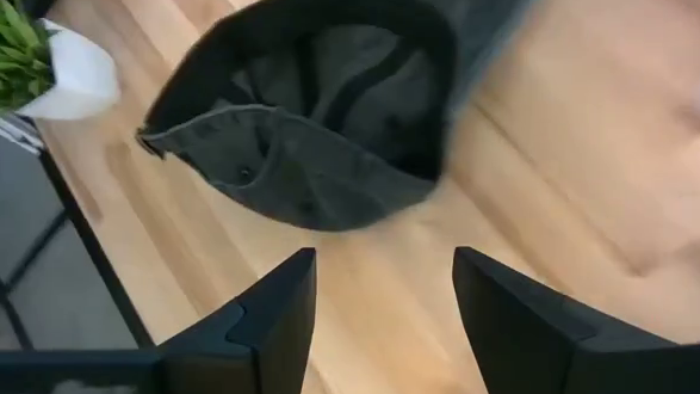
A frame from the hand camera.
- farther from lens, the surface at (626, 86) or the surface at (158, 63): The surface at (158, 63).
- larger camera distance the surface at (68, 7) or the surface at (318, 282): The surface at (68, 7).
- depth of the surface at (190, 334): 6.1 cm.
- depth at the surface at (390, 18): 27.2 cm.
